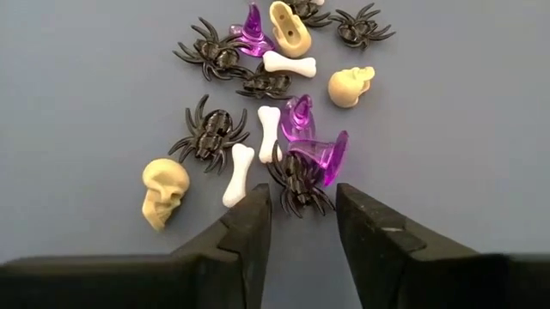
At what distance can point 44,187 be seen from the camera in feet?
0.330

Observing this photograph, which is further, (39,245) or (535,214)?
(535,214)

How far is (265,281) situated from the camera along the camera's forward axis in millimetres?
99

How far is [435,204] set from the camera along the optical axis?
116mm

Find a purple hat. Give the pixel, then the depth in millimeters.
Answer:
(322, 159), 111 millimeters

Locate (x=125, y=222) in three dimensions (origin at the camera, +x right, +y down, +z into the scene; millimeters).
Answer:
(-53, 24, 100)

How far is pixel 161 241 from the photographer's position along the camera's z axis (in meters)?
0.099

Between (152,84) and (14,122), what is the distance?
2.09 inches

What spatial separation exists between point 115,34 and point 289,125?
3.53 inches

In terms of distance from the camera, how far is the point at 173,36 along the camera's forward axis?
129 millimetres

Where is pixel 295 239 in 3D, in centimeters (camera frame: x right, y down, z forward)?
(0.8, 3.1, 10.5)

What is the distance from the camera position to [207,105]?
0.392 feet

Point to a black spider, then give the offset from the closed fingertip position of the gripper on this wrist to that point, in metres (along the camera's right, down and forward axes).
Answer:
[296,182], offset (-0.002, -0.008, 0.001)

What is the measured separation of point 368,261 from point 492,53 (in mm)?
145

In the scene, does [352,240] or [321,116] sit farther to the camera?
[321,116]

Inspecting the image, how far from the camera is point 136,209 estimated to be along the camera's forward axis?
10.2 cm

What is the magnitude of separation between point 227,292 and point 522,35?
0.674 feet

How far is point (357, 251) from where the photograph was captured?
84 mm

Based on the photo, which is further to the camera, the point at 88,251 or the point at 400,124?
the point at 400,124
